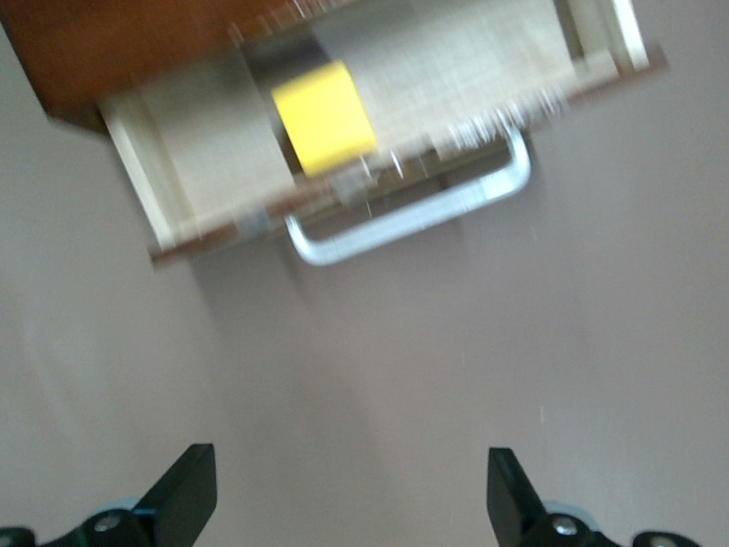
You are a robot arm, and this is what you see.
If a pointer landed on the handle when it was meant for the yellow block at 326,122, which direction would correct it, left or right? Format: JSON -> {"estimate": "left"}
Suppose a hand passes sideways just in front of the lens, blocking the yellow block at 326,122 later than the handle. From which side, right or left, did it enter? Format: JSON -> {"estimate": "right"}
